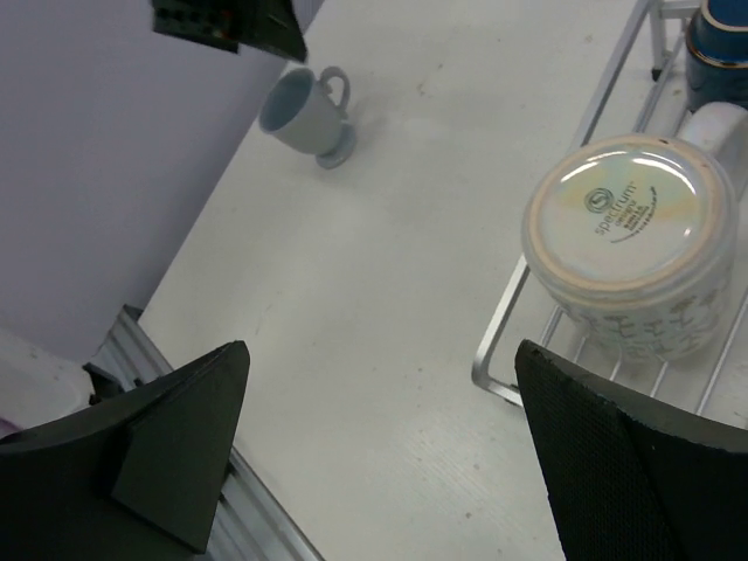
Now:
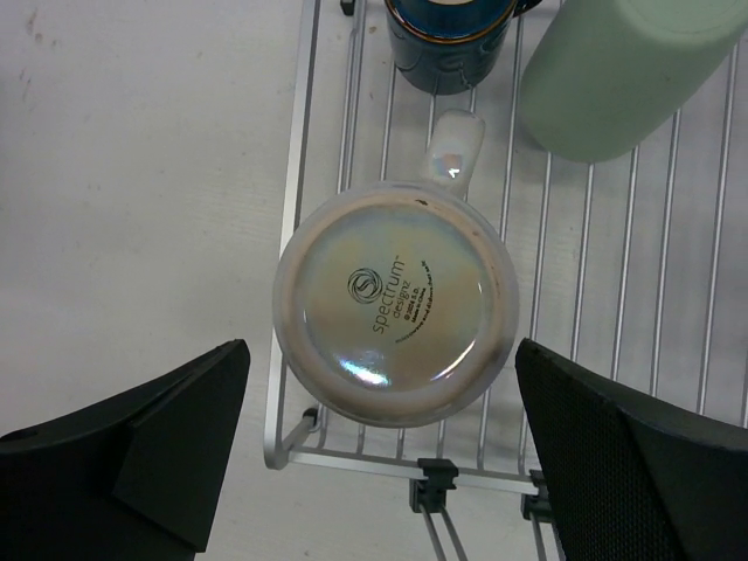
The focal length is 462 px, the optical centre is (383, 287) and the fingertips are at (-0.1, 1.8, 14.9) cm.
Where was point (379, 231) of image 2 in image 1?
[622, 163]
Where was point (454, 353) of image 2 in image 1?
[659, 254]
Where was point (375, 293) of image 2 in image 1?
[605, 207]
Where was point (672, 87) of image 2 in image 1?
out of view
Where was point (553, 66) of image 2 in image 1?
out of view
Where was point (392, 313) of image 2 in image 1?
[614, 222]
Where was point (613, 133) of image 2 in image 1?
out of view
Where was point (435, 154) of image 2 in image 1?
[691, 127]
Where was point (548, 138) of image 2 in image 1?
out of view
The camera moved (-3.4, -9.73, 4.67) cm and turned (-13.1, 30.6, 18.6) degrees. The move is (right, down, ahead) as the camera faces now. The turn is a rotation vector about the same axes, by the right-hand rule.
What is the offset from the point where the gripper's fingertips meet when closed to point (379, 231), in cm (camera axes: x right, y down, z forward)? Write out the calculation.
In image 1: (622, 163)
Lens distortion: small
With the camera's turn undone = (622, 163) rotated by (13.1, -30.6, -18.6) degrees = (301, 26)
Disparity in y = 26 - 231 = -205 px
Pixels from centre = 26 - 287 = -261 px
Depth = (focal length × move down - pixels from centre × move ahead) / disparity = (462 × (-9.73) - (-261) × 4.67) / (-205) = (-4495.26 - (-1218.87)) / (-205) = -3276.39 / (-205) = 16.0 cm
Right of the camera = (x - centre x) × depth / focal length = (379 - 383) × 16.0 / 462 = -0.1 cm
Down from the camera = (y - centre y) × depth / focal length = (231 - 287) × 16.0 / 462 = -1.9 cm
From the fingertips = (right, down, depth) - fingertips = (-0.1, -1.9, 16.0) - (-0.1, 1.8, 14.9) = (0.0, -3.7, 1.1) cm
Between the fingers? no
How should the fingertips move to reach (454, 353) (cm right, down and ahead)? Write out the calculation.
In image 1: (659, 254)
Lens distortion: small
With the camera's turn undone = (659, 254) rotated by (13.1, -30.6, -18.6) degrees = (356, 114)
Disparity in y = 114 - 353 = -239 px
Pixels from centre = 114 - 287 = -173 px
Depth = (focal length × move down - pixels from centre × move ahead) / disparity = (462 × (-9.73) - (-173) × 4.67) / (-239) = (-4495.26 - (-807.91)) / (-239) = -3687.35 / (-239) = 15.4 cm
Right of the camera = (x - centre x) × depth / focal length = (454 - 383) × 15.4 / 462 = 2.4 cm
Down from the camera = (y - centre y) × depth / focal length = (353 - 287) × 15.4 / 462 = 2.2 cm
From the fingertips = (right, down, depth) - fingertips = (2.4, 2.2, 15.4) - (-0.1, 1.8, 14.9) = (2.5, 0.4, 0.5) cm
Between the fingers? maybe
